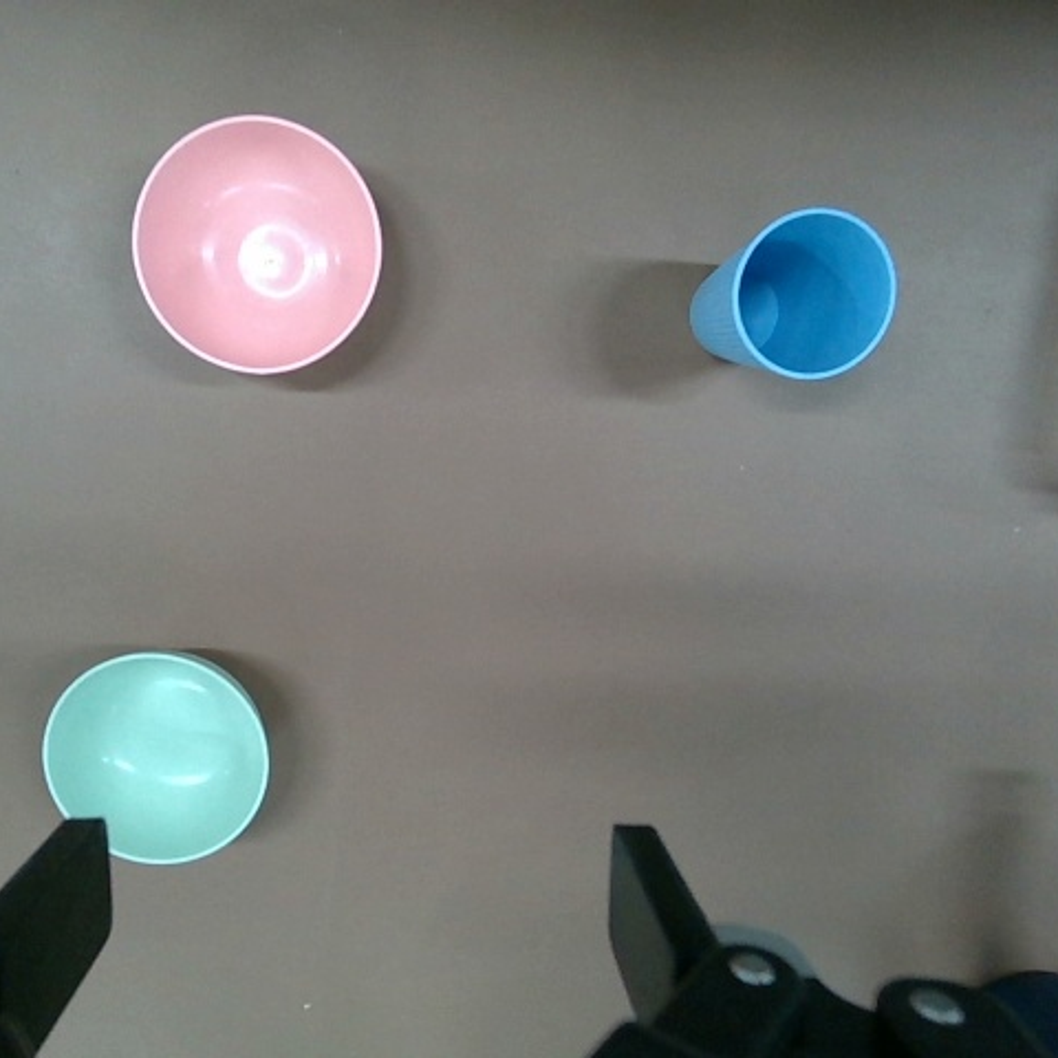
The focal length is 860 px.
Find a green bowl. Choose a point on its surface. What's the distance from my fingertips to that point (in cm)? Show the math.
Where the fingertips would meet: pixel (368, 843), depth ≈ 16.4 cm
Green bowl: pixel (157, 739), depth ≈ 55.7 cm
Forward = object depth - fingertip depth = 55.7 - 16.4 = 39.3 cm
Right of the fingertips ≈ -16.4 cm
Down from the fingertips ≈ 7.6 cm
Straight-line distance = √(forward² + right² + down²) = √(39.3² + (-16.4)² + 7.6²) = 43.3 cm
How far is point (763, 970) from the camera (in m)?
0.103
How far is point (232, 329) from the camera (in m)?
0.502
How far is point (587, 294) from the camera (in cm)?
52.2
